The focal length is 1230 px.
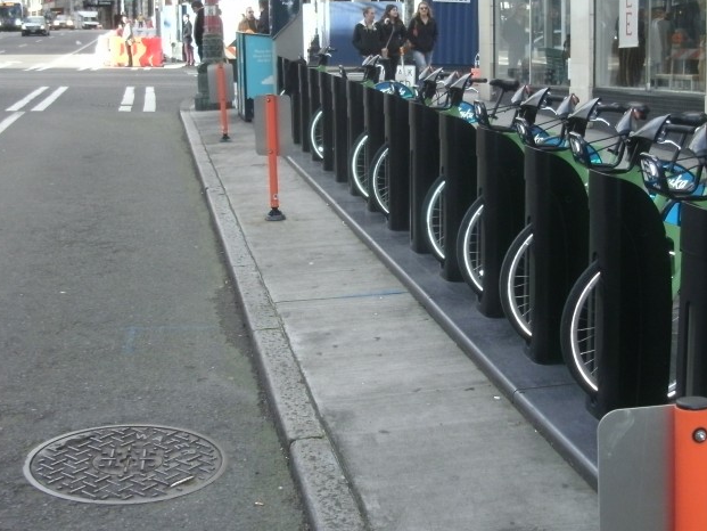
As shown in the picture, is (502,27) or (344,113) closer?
(344,113)

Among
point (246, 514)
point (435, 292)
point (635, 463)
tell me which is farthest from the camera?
point (435, 292)

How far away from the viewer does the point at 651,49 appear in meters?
15.0

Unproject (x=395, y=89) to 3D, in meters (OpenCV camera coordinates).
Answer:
(0.39, -1.62, 11.28)

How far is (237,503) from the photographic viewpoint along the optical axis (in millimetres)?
4888

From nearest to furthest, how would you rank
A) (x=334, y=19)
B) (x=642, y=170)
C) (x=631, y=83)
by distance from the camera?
(x=642, y=170), (x=631, y=83), (x=334, y=19)

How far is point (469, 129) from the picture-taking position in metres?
7.65

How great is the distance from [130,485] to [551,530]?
1.75m

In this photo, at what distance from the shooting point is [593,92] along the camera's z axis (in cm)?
1673

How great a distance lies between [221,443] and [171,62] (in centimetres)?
4281

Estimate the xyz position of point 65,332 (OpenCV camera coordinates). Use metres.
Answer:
(-1.70, 0.39, 7.46)

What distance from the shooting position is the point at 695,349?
432 cm

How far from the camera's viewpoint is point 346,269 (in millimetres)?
8760

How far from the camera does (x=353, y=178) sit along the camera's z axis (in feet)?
36.8

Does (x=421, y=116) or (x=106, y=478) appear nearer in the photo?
(x=106, y=478)

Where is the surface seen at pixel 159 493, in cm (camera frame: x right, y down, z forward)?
(-76, 90, 499)

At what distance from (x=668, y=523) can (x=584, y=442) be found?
2.56m

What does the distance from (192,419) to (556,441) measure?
5.79 ft

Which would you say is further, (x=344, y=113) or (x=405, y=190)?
(x=344, y=113)

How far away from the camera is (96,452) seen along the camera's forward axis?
18.0 feet

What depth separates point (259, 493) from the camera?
16.4 ft

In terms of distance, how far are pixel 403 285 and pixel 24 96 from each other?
63.3 ft

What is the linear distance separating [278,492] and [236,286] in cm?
347
